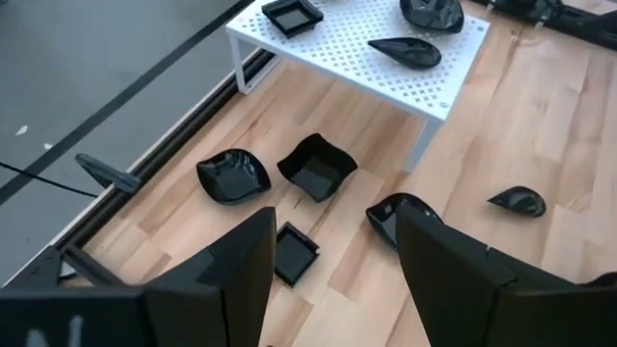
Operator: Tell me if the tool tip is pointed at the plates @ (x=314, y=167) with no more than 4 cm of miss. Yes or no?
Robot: No.
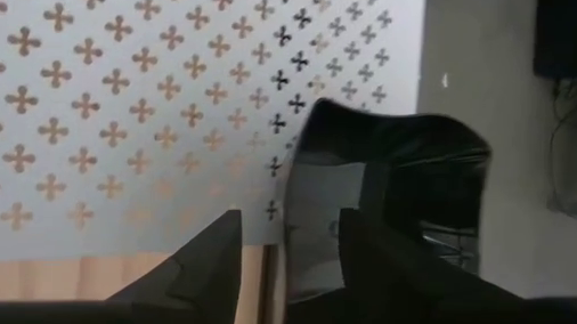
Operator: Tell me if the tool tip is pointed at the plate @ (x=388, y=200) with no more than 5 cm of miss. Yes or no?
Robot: Yes.
